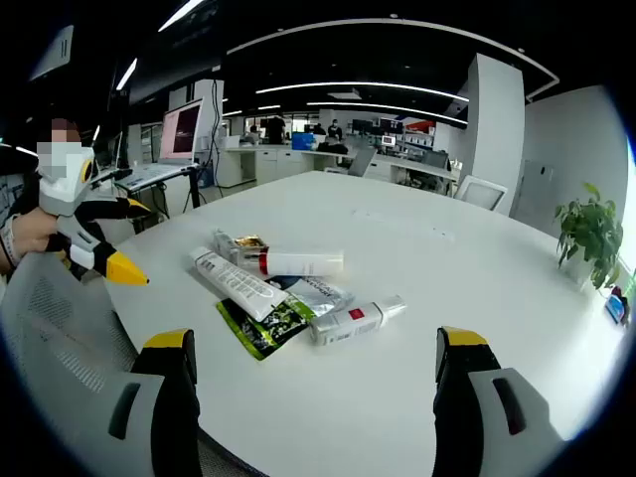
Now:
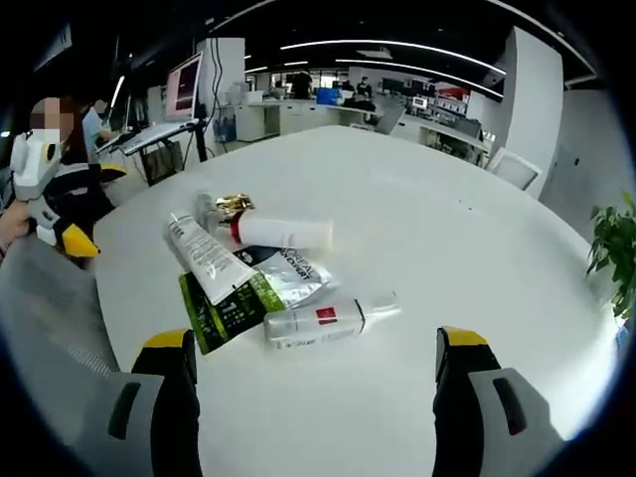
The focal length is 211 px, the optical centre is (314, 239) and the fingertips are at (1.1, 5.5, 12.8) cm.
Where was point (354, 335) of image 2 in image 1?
[376, 328]
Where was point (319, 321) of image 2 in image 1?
[352, 318]
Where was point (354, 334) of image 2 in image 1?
[376, 326]
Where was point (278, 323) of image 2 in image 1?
[323, 323]
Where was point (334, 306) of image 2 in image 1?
[359, 307]
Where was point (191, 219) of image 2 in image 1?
[215, 255]
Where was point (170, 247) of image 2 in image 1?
[197, 279]
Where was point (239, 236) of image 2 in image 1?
[267, 267]
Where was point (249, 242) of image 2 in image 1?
[275, 273]
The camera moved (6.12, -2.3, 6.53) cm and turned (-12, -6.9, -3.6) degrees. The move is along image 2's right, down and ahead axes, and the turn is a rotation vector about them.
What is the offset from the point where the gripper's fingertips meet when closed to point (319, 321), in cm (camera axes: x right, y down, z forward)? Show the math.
Same point in image 1: (352, 318)
Lens distortion: small
Corrected for the turn = (352, 318) rotated by (12, 6.9, 3.6) degrees = (373, 275)
Parallax in x = 373 - 319 = 54 px
Pixels from centre = 373 - 314 = 59 px
Depth = (focal length * move right - pixels from centre * move ahead) / parallax = (211 * 6.12 - 59 * 6.53) / 54 = (1291.32 - 385.27) / 54 = 906.05 / 54 = 16.8 cm
Right of the camera ~ 0.4 cm
Down from the camera ~ 6.9 cm
From the fingertips = (right, down, depth) - fingertips = (0.4, 6.9, 16.8) - (1.1, 5.5, 12.8) = (-0.7, 1.4, 4.0) cm
Between the fingers? no
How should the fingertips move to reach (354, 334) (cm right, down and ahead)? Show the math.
Same point in image 1: (376, 326)
Lens distortion: too large to triangulate
Depth ~ 17.0 cm
Right of the camera ~ 3.5 cm
Down from the camera ~ 8.4 cm
From the fingertips = (right, down, depth) - fingertips = (3.5, 8.4, 17.0) - (1.1, 5.5, 12.8) = (2.4, 2.9, 4.2) cm
Between the fingers? no
